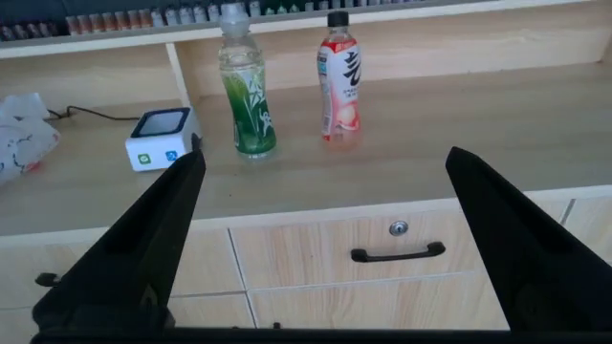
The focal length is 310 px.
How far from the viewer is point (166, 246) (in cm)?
8.7

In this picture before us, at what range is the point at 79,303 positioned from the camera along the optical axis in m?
0.062

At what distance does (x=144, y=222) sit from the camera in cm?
8.5

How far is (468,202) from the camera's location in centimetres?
11.0

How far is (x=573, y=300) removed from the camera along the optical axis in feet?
0.212

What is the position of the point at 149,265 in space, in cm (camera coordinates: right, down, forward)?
(-3.8, 2.3, 7.6)

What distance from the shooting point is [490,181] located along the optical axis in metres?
0.100

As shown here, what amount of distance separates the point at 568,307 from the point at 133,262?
0.097m

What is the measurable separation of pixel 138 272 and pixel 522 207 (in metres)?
0.103

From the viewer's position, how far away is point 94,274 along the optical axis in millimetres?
68

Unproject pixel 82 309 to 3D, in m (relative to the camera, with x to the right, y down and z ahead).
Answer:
(-0.044, 0.027, 0.061)

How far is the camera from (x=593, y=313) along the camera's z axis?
6.2 cm

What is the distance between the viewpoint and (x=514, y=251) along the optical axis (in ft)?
0.269

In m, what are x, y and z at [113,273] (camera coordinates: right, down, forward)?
(-0.042, 0.023, 0.068)
